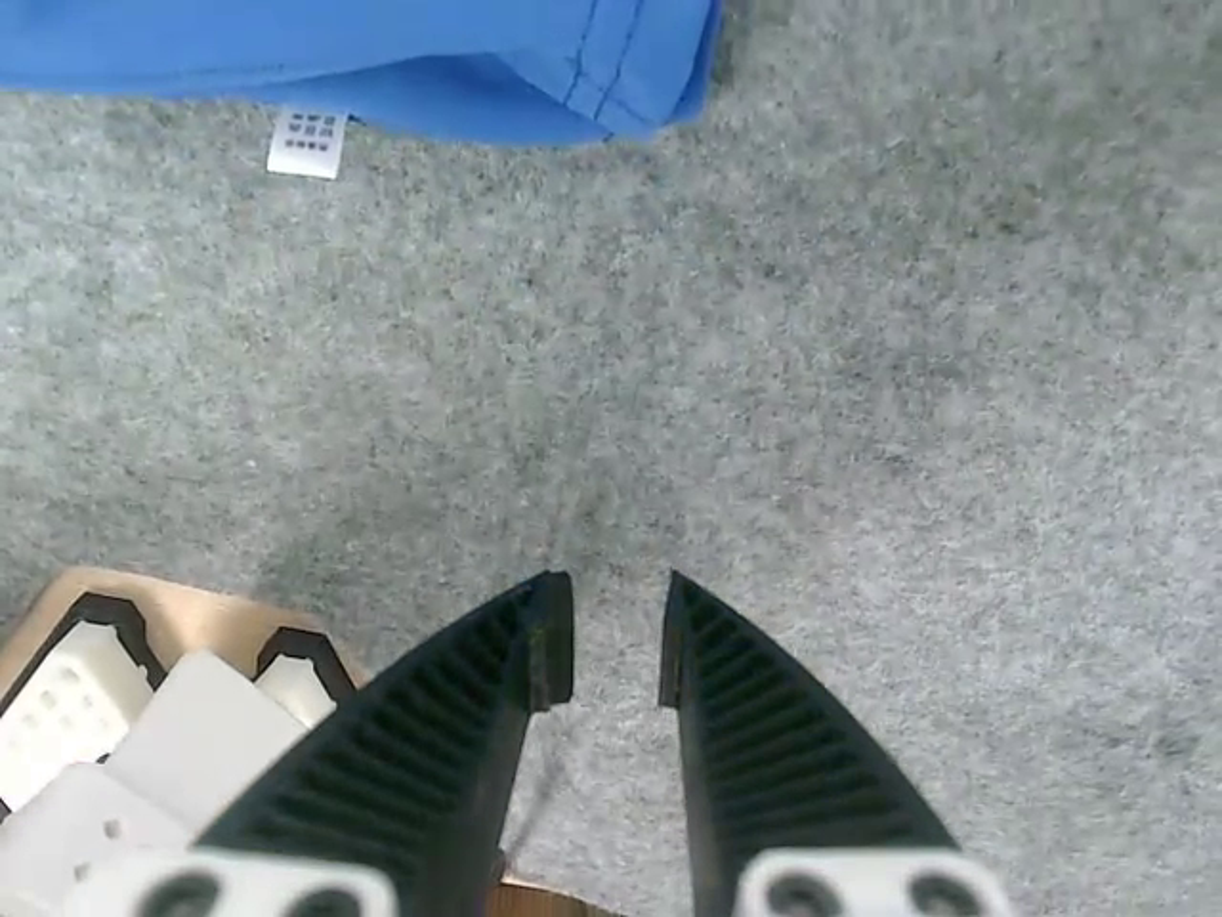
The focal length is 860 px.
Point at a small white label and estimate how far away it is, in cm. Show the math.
Position in the image: (306, 136)
Opposite edges: (269, 140), (339, 148)
Span in the image = √((339 − 269)² + (148 − 140)²) = 70 px
Actual span ≈ 1.6 cm
Distance from the camera = focal length × actual span ÷ span in the image = 860 × 1.6 ÷ 70 = 19.7 cm
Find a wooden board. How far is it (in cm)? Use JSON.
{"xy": [182, 616], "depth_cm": 24.9}
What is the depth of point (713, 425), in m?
0.220
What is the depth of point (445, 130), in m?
0.175
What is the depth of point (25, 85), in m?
0.168
